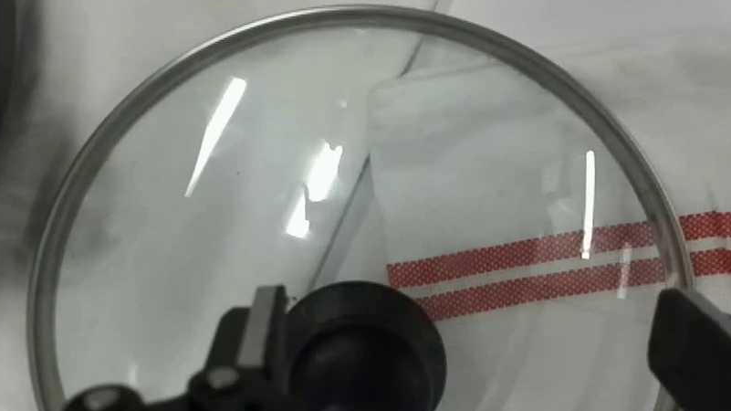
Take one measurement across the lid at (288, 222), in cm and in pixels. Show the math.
Actual size: about 24.0 cm
Opposite edges: (57, 197), (687, 267)
Size in the image = sqrt((687 - 57)^2 + (267 - 197)^2) = 634 px
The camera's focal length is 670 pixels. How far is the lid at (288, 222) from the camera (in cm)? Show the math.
Depth = focal length * actual size / size in the image = 670 * 24.0 / 634 = 25.4 cm
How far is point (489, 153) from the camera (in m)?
0.25
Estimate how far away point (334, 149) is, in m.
0.25
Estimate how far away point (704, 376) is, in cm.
13.9
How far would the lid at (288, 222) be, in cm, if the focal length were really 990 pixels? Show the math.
Depth = focal length * actual size / size in the image = 990 * 24.0 / 634 = 37.5 cm
